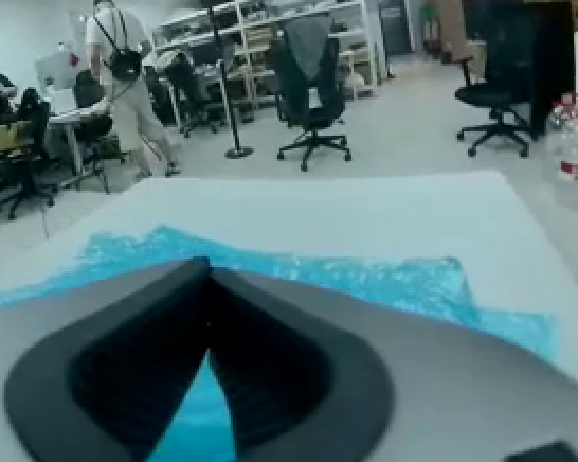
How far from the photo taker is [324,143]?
266.9cm

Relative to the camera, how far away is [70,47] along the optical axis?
297.7cm

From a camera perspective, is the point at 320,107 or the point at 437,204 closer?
the point at 437,204

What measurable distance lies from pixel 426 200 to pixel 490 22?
8.750 feet

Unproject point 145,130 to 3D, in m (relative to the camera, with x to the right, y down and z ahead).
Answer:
(-1.225, -0.813, 2.460)

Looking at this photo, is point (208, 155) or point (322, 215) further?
point (208, 155)

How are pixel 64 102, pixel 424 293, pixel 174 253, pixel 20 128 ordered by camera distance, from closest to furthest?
1. pixel 424 293
2. pixel 174 253
3. pixel 20 128
4. pixel 64 102

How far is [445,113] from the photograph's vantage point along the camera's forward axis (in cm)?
309.1

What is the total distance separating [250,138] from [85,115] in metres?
1.799

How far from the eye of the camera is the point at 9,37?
235.4cm

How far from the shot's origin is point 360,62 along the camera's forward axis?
13.530 ft

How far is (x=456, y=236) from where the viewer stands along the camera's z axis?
449 mm

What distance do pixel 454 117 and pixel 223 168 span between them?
225.8 cm

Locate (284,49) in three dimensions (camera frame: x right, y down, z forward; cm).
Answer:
(2.0, -127.7, 207.1)

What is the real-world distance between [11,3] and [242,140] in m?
3.463

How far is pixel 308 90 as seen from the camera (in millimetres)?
2212

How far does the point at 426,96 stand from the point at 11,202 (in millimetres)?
4822

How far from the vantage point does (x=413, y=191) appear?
1.841 ft

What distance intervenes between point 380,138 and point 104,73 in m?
2.478

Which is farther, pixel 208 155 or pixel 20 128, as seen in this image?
pixel 208 155

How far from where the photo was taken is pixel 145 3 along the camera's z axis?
4.034m

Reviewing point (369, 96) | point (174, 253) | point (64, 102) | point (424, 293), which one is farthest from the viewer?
point (369, 96)

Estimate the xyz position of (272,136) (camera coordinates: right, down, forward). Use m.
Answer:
(-0.160, -0.996, 3.382)
